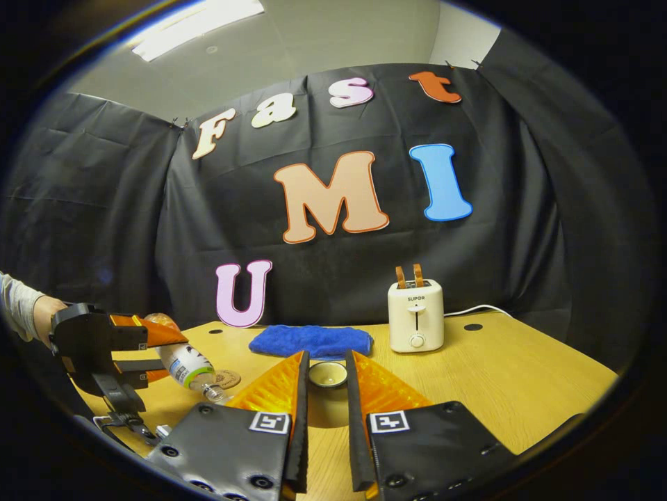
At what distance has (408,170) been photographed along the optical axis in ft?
2.363

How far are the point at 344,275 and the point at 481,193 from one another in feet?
1.928

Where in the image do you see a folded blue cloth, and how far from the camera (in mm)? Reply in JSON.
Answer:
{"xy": [310, 341], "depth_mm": 535}

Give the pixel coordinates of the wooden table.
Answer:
(509,390)

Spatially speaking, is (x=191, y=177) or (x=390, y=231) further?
(x=191, y=177)

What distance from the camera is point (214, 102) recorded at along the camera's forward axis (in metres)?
1.193

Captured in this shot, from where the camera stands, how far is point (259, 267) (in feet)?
2.759

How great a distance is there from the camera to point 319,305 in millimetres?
803

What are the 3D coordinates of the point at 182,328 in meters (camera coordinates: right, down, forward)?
(-0.746, 0.428, 0.852)

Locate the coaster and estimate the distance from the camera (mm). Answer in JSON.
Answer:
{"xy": [226, 379], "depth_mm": 353}

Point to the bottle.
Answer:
(187,364)

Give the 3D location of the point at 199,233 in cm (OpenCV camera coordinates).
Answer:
(-63.8, -9.6, 92.6)

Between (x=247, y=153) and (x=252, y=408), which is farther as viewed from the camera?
(x=247, y=153)

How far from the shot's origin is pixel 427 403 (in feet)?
0.236

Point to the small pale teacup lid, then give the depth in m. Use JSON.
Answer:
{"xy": [327, 376], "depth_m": 0.123}

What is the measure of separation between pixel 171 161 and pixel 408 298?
159.9 centimetres

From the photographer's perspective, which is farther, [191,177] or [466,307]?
[191,177]

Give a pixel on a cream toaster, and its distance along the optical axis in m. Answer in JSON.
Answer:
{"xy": [415, 316], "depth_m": 0.432}

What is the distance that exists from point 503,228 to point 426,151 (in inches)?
16.39

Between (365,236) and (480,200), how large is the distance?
433 mm

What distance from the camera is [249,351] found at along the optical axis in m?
0.531

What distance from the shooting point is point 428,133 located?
2.328 ft

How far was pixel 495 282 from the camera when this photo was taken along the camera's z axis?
1.946 feet
